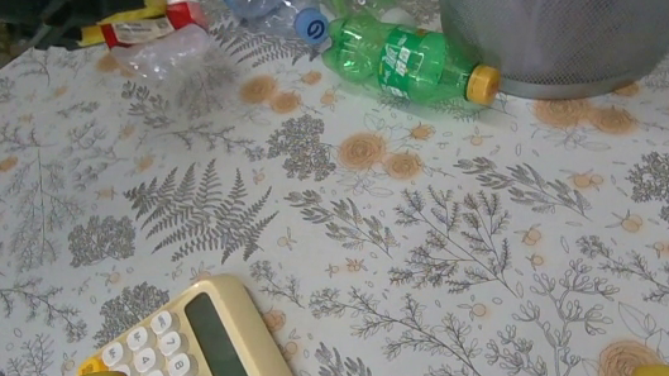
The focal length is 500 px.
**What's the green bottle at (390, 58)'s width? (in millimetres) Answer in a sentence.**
Measured across, the green bottle at (390, 58) comes to 56 millimetres.

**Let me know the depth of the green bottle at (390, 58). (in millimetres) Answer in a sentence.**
The estimated depth of the green bottle at (390, 58) from the camera is 411 millimetres.

